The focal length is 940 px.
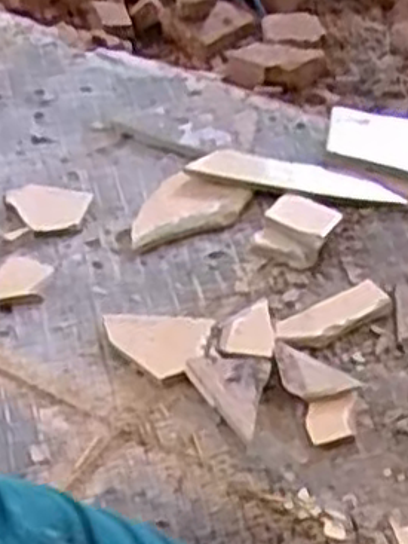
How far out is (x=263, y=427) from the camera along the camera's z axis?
717 mm

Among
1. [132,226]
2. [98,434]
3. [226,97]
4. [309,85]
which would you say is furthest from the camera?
[309,85]

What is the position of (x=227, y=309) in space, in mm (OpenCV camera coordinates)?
(21, 33, 826)

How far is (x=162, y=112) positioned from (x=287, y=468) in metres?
0.523

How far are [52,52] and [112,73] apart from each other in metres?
0.102

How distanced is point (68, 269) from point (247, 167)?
0.730ft

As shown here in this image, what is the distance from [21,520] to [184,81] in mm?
929

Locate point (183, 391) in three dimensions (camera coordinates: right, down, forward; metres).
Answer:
(-0.016, 0.096, 0.751)

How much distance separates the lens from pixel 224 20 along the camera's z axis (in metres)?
1.429

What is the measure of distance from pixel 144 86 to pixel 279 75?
249mm

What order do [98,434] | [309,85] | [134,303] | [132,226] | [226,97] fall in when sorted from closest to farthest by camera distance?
[98,434]
[134,303]
[132,226]
[226,97]
[309,85]

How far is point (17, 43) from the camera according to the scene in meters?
1.255

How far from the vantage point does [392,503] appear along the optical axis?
0.666 meters

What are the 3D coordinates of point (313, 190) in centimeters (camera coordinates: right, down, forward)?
(11.1, -8.2, 94.5)

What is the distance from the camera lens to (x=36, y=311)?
0.832 m

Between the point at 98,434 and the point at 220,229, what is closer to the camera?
the point at 98,434

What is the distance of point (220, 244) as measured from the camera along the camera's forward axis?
0.906 metres

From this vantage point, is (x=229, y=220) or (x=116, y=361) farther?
(x=229, y=220)

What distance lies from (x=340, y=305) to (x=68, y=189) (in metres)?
0.324

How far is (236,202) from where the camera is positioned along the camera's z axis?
950 mm

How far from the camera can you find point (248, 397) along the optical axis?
2.412 ft

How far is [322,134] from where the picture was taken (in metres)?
1.066
